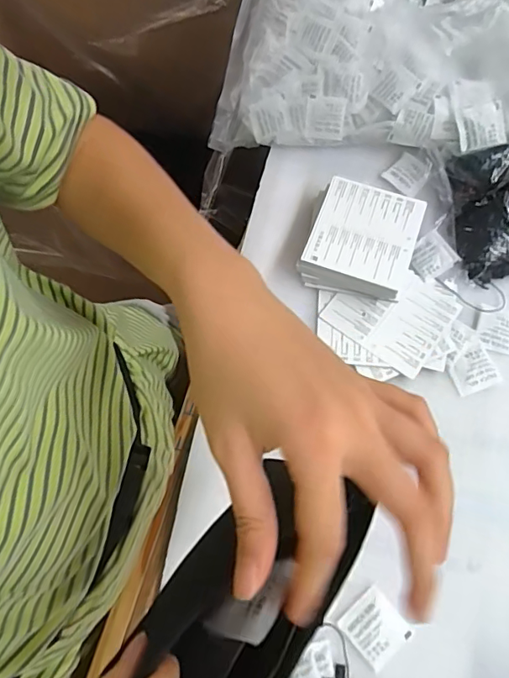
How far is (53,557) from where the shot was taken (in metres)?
0.310

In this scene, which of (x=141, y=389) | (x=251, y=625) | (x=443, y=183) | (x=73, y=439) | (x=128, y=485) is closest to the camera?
(x=251, y=625)

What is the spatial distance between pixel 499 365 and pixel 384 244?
0.149 metres

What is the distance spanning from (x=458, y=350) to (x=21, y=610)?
38.2 cm

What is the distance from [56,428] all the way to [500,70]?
515 millimetres

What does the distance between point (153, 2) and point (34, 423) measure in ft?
2.892

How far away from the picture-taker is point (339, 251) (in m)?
0.451

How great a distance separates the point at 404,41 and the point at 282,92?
13.0 cm

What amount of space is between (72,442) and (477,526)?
31.3 centimetres

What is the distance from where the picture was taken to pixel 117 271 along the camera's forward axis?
84.6 cm

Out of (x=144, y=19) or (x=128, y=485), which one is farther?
(x=144, y=19)

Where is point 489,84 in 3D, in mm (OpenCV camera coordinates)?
(232, -256, 477)

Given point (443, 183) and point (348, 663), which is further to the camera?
point (443, 183)

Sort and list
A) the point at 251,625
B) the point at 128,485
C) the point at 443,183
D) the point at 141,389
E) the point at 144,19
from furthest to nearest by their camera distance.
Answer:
the point at 144,19
the point at 443,183
the point at 141,389
the point at 128,485
the point at 251,625

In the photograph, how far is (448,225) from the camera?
1.605ft

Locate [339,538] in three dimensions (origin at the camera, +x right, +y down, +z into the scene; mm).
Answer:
(34, 77, 206)

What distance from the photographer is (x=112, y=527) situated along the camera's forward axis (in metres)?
0.354

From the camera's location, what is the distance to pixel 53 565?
1.024 feet

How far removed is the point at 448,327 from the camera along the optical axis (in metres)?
0.460

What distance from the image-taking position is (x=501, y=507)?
1.350ft

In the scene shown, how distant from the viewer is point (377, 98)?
0.485 m

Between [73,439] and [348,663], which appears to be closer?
[73,439]

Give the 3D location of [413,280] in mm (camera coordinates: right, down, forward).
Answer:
(153, -62, 478)
